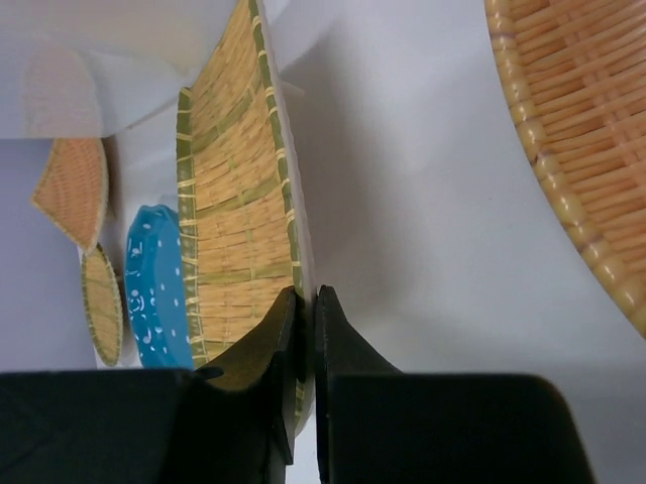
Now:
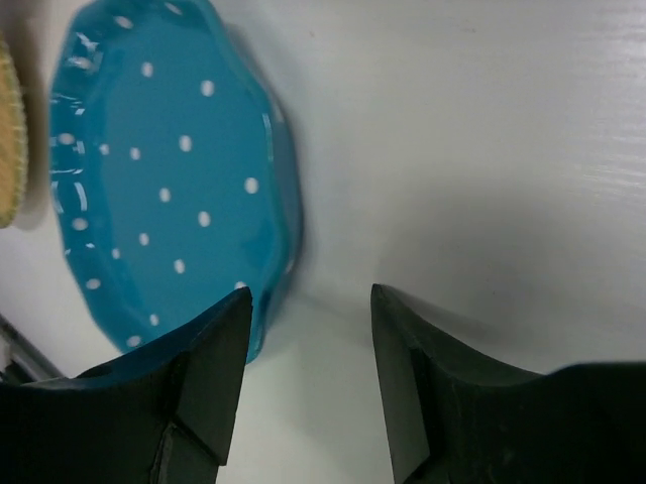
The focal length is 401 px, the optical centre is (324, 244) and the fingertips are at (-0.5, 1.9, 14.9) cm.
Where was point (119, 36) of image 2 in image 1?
[147, 233]
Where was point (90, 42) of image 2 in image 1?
[136, 240]
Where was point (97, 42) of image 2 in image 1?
[139, 239]
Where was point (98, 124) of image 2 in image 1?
[147, 279]
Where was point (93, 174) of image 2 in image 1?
[149, 308]
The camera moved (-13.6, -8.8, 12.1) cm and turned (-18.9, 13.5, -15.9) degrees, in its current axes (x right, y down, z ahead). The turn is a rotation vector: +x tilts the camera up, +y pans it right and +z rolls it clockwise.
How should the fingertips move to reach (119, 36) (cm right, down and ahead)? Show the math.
Same point in image 1: (147, 233)
Lens distortion: small
With the camera's turn undone = (147, 233) rotated by (18.9, -13.5, 15.9) degrees = (27, 4)
Shift in x = 27 - 119 = -92 px
Pixels from centre = 27 - 324 = -297 px
Depth = (focal length · move right - pixels from centre · move ahead) / shift = (401 · (-13.6) - (-297) · 12.1) / (-92) = (-5453.6 - (-3593.7)) / (-92) = -1859.9 / (-92) = 20.2 cm
Right of the camera ≈ -10.5 cm
Down from the camera ≈ -10.7 cm
Offset = (right, down, depth) - fingertips = (-10.5, -10.7, 20.2) - (-0.5, 1.9, 14.9) = (-10.0, -12.6, 5.3) cm
Between the fingers? no
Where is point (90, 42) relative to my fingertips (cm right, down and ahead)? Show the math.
Same point in image 1: (136, 240)
Lens distortion: small
With the camera's turn undone = (136, 240) rotated by (18.9, -13.5, 15.9) degrees = (11, 8)
Shift in x = 11 - 90 = -79 px
Pixels from centre = 11 - 324 = -313 px
Depth = (focal length · move right - pixels from centre · move ahead) / shift = (401 · (-13.6) - (-313) · 12.1) / (-79) = (-5453.6 - (-3787.3)) / (-79) = -1666.3 / (-79) = 21.1 cm
Right of the camera ≈ -12.6 cm
Down from the camera ≈ -10.9 cm
Offset = (right, down, depth) - fingertips = (-12.6, -10.9, 21.1) - (-0.5, 1.9, 14.9) = (-12.1, -12.8, 6.2) cm
Between the fingers? no
